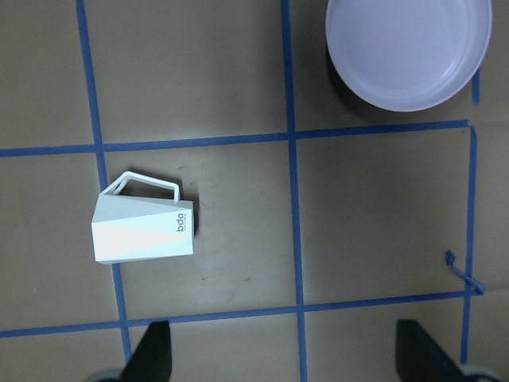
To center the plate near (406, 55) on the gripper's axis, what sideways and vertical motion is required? 0.17 metres to the right and 0.19 metres up
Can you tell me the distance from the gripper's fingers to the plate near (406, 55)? 0.40 metres
